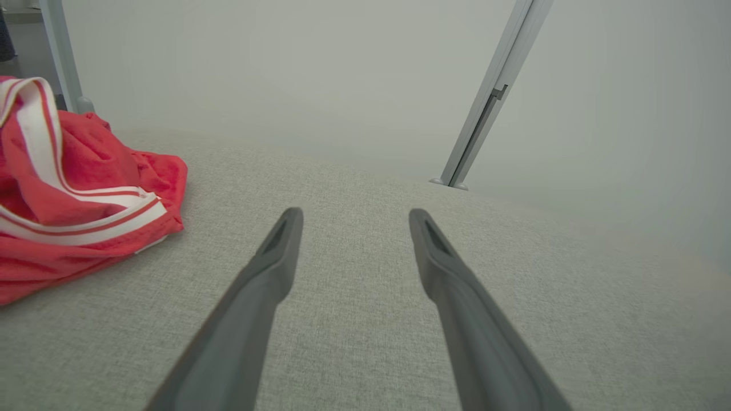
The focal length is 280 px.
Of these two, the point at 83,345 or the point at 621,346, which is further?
the point at 621,346

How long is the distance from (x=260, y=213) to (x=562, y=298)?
1.037ft

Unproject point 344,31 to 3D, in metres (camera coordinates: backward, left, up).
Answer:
(-0.591, 0.043, 0.358)

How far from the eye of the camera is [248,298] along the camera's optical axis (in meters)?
0.068

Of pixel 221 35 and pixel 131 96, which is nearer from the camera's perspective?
pixel 221 35

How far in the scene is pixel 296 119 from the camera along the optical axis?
0.705m

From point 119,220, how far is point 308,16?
1.845ft

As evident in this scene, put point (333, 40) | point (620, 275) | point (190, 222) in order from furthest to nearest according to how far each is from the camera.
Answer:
point (333, 40), point (620, 275), point (190, 222)

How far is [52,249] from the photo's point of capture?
0.536 feet

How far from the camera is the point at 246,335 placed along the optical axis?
6.2 cm

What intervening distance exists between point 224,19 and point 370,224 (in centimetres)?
59.8

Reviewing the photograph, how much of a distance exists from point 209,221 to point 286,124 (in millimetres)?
499

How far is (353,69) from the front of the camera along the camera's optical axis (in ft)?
2.073

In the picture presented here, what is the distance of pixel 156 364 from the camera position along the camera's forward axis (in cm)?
16.3

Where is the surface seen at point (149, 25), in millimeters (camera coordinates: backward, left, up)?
(-613, 490, 396)

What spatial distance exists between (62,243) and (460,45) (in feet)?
2.219

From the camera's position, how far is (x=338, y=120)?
697 millimetres

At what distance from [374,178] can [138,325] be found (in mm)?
299

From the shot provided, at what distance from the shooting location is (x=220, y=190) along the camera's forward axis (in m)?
0.306

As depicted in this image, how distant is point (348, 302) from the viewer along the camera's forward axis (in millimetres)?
221

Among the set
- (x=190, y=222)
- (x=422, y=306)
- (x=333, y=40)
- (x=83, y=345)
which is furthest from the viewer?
(x=333, y=40)

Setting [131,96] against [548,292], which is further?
[131,96]

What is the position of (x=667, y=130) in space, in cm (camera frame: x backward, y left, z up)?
(-63.4, -73.0, 16.4)
